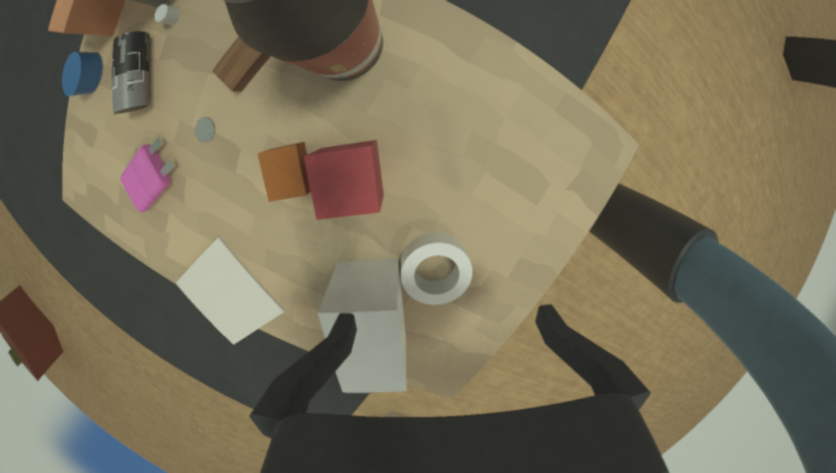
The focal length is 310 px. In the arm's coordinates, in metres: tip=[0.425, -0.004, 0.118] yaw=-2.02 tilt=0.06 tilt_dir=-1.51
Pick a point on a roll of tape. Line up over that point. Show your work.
Roll of tape: at (443, 286)
Where the gripper would land: (433, 247)
Offset right in the picture: about 0.007 m
Offset up in the picture: about -0.028 m
Picture right, in the arm's axes = (cos(yaw), sin(yaw)) = (cos(-2.02), sin(-2.02)) = (-0.434, -0.901)
Picture up, in the arm's axes = (-sin(yaw), cos(yaw)) = (0.901, -0.434)
Move = offset right * picture right + offset up * picture up = 0.007 * (-0.434, -0.901) + (-0.028) * (0.901, -0.434) = (-0.028, 0.006) m
Target = tip + move = (0.425, -0.004) + (-0.028, 0.006) = (0.397, 0.002) m
Distance to move = sqrt((-0.028)^2 + 0.006^2) = 0.029 m
Lined up before the move (within 0.02 m)? 0.029 >= 0.02, so no
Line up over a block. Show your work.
Block: at (375, 323)
Where the gripper would land: (433, 247)
Offset right in the picture: about -0.039 m
Offset up in the picture: about -0.016 m
Picture right, in the arm's axes = (cos(yaw), sin(yaw)) = (cos(-2.02), sin(-2.02)) = (-0.434, -0.901)
Picture up, in the arm's axes = (-sin(yaw), cos(yaw)) = (0.901, -0.434)
Move = offset right * picture right + offset up * picture up = -0.039 * (-0.434, -0.901) + (-0.016) * (0.901, -0.434) = (0.003, 0.042) m
Target = tip + move = (0.425, -0.004) + (0.003, 0.042) = (0.428, 0.038) m
Distance to move = sqrt(0.003^2 + 0.042^2) = 0.042 m
Lined up before the move (within 0.02 m)? 0.042 >= 0.02, so no
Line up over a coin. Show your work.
Coin: at (205, 129)
Where the gripper would land: (433, 247)
Offset right in the picture: about -0.162 m
Offset up in the picture: about 0.106 m
Picture right, in the arm's axes = (cos(yaw), sin(yaw)) = (cos(-2.02), sin(-2.02)) = (-0.434, -0.901)
Picture up, in the arm's axes = (-sin(yaw), cos(yaw)) = (0.901, -0.434)
Move = offset right * picture right + offset up * picture up = -0.162 * (-0.434, -0.901) + 0.106 * (0.901, -0.434) = (0.166, 0.100) m
Target = tip + move = (0.425, -0.004) + (0.166, 0.100) = (0.591, 0.096) m
Distance to move = sqrt(0.166^2 + 0.100^2) = 0.194 m
Lined up before the move (within 0.02 m)? 0.194 >= 0.02, so no
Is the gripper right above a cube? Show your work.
Cube: at (345, 179)
Where the gripper would land: (433, 247)
Offset right in the picture: about -0.049 m
Offset up in the picture: about 0.063 m
Picture right, in the arm's axes = (cos(yaw), sin(yaw)) = (cos(-2.02), sin(-2.02)) = (-0.434, -0.901)
Picture up, in the arm's axes = (-sin(yaw), cos(yaw)) = (0.901, -0.434)
Move = offset right * picture right + offset up * picture up = -0.049 * (-0.434, -0.901) + 0.063 * (0.901, -0.434) = (0.078, 0.017) m
Target = tip + move = (0.425, -0.004) + (0.078, 0.017) = (0.503, 0.013) m
Distance to move = sqrt(0.078^2 + 0.017^2) = 0.080 m
Lined up (within 0.02 m)? 0.080 >= 0.02, so no
